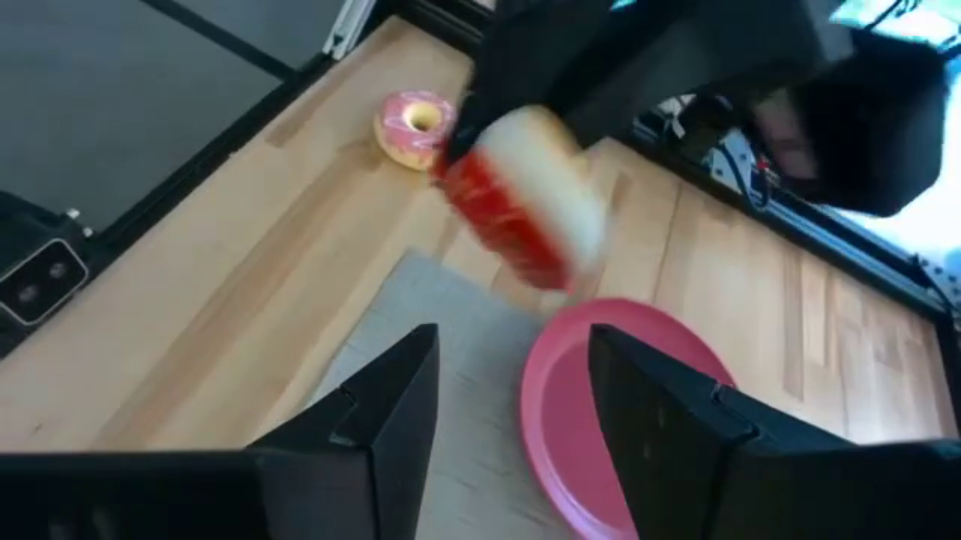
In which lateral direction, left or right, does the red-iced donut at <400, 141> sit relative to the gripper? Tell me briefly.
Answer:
Measured against the claw, the red-iced donut at <400, 141> lies left.
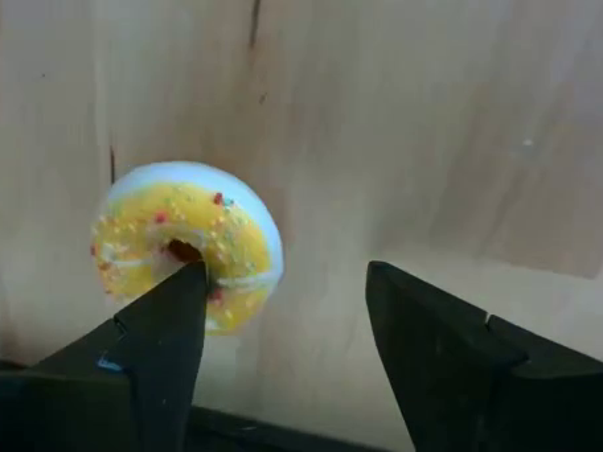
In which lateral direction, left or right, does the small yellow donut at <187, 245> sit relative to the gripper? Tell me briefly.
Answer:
Measured against the claw, the small yellow donut at <187, 245> lies left.
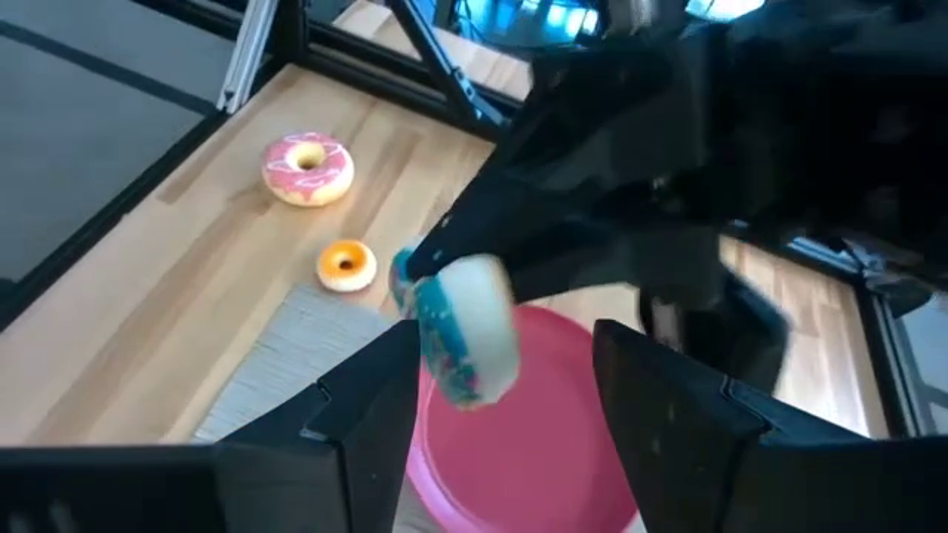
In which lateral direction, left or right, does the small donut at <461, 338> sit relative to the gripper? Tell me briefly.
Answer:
Measured against the claw, the small donut at <461, 338> lies left.
